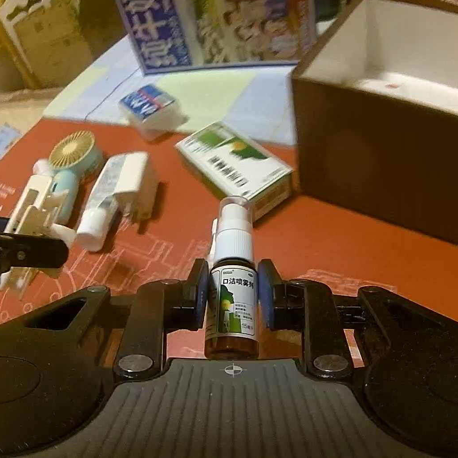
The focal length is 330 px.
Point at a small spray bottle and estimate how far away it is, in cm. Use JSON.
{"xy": [232, 332], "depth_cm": 10.4}
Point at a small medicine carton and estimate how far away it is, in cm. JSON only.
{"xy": [229, 163], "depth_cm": 29.9}
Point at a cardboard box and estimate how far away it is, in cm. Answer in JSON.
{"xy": [439, 119], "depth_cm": 16.5}
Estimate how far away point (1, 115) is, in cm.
121.4
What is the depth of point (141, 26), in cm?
43.8
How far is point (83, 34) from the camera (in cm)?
105.7
